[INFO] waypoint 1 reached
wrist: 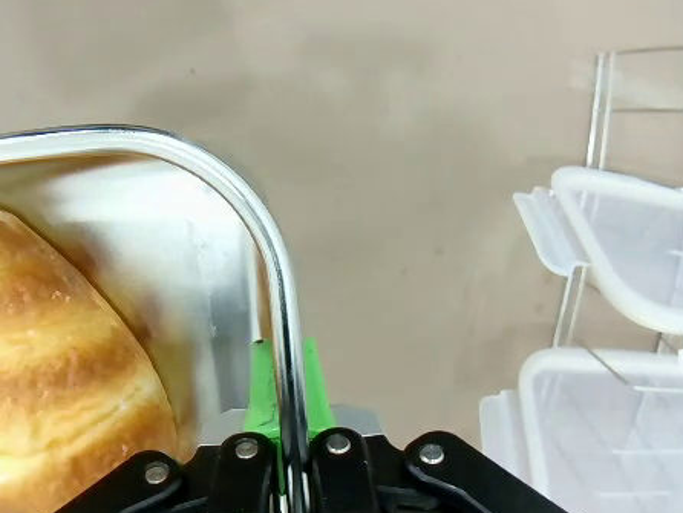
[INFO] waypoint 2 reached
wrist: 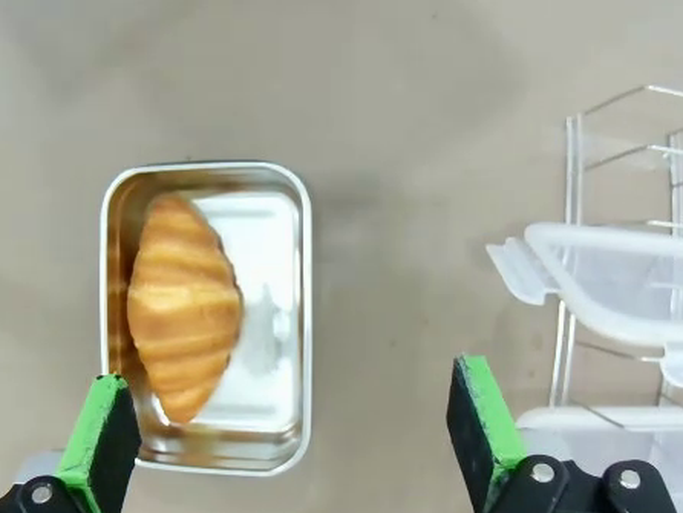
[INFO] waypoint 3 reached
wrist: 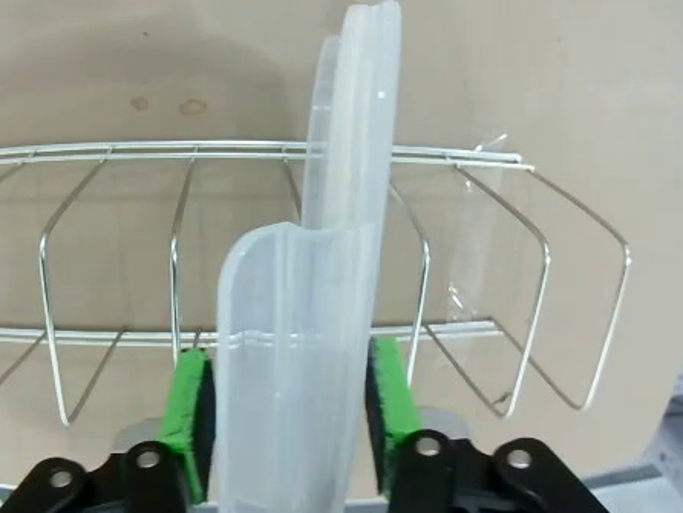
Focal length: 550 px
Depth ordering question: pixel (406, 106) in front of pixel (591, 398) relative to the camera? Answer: yes
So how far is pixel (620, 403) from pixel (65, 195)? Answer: Around 13.7 inches.
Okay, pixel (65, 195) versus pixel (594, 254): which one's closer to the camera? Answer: Pixel (65, 195) is the nearer one.
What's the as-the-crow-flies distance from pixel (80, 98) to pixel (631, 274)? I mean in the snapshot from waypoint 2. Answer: Roughly 16.4 inches.
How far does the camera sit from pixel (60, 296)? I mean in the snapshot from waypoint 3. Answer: Depth: 9.6 inches.
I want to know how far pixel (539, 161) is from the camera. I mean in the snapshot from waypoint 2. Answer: Pixel (539, 161) sits about 14.2 inches away.
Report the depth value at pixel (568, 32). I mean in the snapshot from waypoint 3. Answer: About 9.4 inches.
